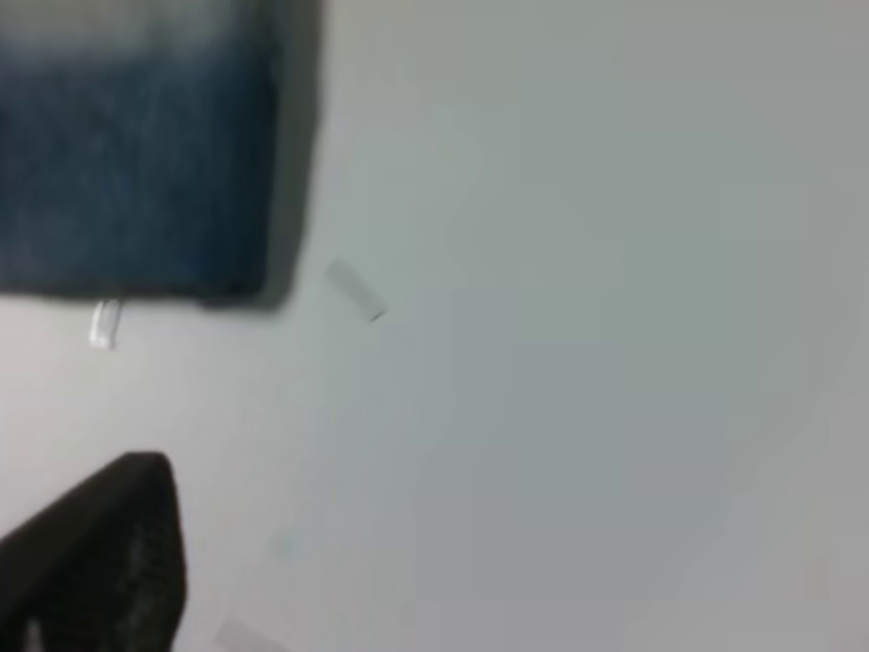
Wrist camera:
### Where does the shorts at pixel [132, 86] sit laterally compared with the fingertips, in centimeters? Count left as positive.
14.2

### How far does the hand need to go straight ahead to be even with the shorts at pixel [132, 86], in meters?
0.280

